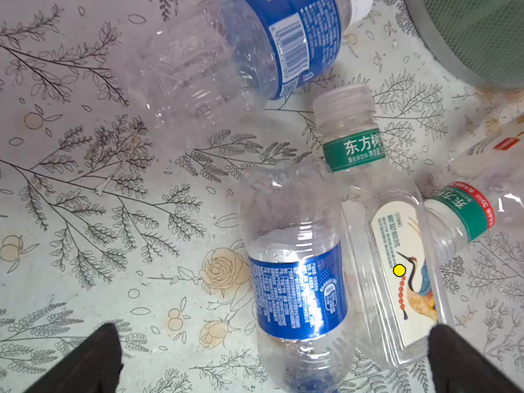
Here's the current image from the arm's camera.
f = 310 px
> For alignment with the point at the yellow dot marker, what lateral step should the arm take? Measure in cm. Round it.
right by 7
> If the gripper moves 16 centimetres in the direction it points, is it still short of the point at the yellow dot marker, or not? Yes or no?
no
